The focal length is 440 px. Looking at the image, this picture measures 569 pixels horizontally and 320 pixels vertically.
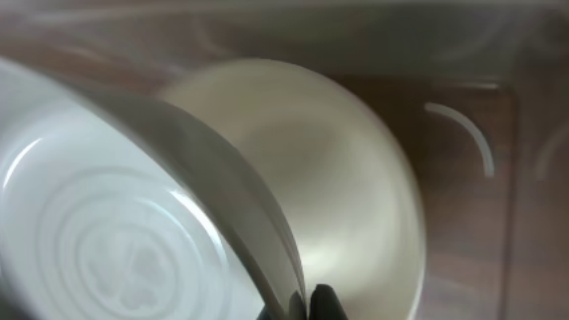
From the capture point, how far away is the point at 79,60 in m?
0.245

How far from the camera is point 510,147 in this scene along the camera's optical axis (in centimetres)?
16.3

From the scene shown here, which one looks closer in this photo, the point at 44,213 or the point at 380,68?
the point at 44,213

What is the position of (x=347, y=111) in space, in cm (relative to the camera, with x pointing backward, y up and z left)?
(-18.1, 2.0, -2.6)

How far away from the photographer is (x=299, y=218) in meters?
0.181

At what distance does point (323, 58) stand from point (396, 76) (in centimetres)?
3.3

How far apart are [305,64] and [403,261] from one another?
94 millimetres

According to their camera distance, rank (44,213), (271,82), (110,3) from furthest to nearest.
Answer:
(110,3), (271,82), (44,213)

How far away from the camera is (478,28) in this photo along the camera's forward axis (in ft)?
0.547

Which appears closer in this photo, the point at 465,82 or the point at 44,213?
the point at 44,213

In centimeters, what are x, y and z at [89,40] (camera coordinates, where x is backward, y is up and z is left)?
(-24.2, 6.6, 10.7)

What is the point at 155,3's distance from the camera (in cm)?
22.5

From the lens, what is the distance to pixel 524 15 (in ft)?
0.527

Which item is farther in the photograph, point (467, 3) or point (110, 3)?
point (110, 3)

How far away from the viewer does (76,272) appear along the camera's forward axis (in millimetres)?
141

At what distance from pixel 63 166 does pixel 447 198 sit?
13.9 cm

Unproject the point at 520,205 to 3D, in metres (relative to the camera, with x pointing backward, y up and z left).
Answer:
(-0.163, -0.017, -0.090)

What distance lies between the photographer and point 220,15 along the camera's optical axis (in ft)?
0.690

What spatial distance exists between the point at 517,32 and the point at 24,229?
0.187 m

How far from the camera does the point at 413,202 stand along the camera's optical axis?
174 mm

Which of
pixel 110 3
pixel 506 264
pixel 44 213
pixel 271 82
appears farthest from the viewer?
pixel 110 3

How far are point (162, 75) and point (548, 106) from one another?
175 millimetres

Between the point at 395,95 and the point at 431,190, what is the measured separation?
42 mm
